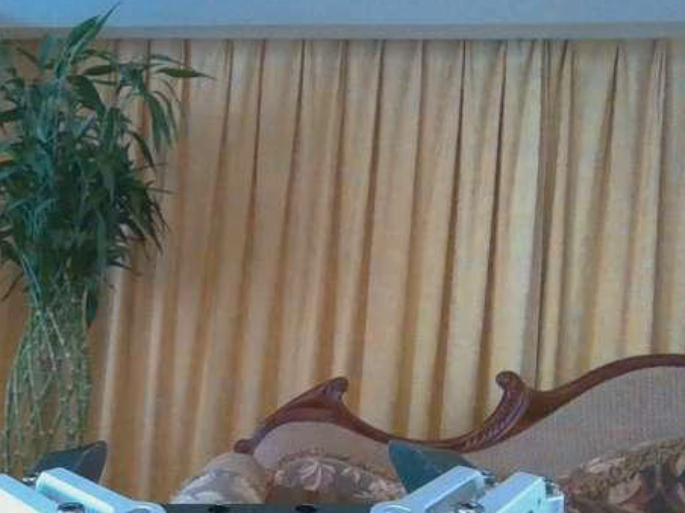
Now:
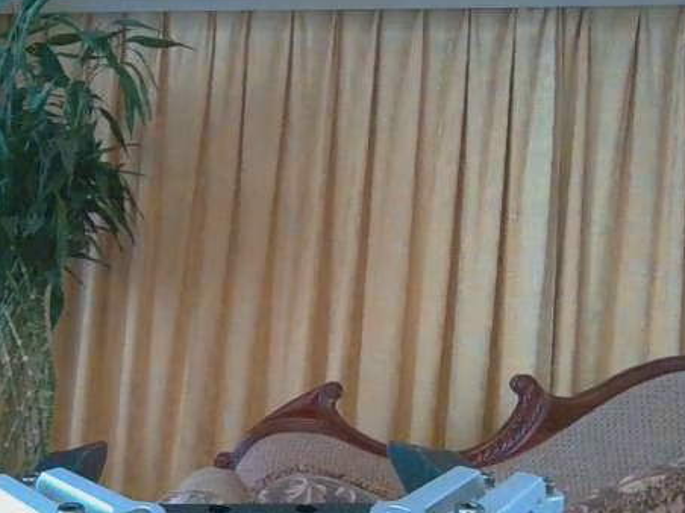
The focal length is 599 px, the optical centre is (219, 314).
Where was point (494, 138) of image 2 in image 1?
[486, 157]
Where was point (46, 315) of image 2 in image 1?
[83, 317]
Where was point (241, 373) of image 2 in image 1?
[255, 369]
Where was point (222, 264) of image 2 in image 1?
[237, 270]
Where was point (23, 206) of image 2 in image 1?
[67, 221]
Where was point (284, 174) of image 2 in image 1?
[295, 189]
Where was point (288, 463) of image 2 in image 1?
[300, 447]
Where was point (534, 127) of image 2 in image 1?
[521, 148]
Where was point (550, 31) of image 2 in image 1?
[537, 60]
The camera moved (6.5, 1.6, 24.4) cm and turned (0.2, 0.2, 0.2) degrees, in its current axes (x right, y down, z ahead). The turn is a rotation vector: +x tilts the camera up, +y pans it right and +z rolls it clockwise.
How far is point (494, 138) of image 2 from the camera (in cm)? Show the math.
Same point in image 1: (486, 157)
Lens distortion: small
Without the rotation = (486, 157) rotated by (-0.2, -0.2, -0.2) degrees = (483, 159)
Disparity in y = 159 - 138 = 21 px
Pixels from centre = 159 - 314 = -155 px
Depth = (focal length · move down - pixels from centre · move ahead) / disparity = (599 · 1.6 - (-155) · 24.4) / 21 = (958.4 - (-3782)) / 21 = 4740.4 / 21 = 225.7 cm
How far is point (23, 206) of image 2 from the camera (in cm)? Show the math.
Same point in image 1: (67, 221)
Lens distortion: small
Without the rotation = (67, 221) rotated by (-0.2, -0.2, -0.2) degrees = (65, 224)
Disparity in x = 65 - 23 = 42 px
Pixels from centre = 65 - 219 = -154 px
Depth = (focal length · move right - pixels from centre · move ahead) / disparity = (599 · 6.5 - (-154) · 24.4) / 42 = (3893.5 - (-3757.6)) / 42 = 7651.1 / 42 = 182.2 cm
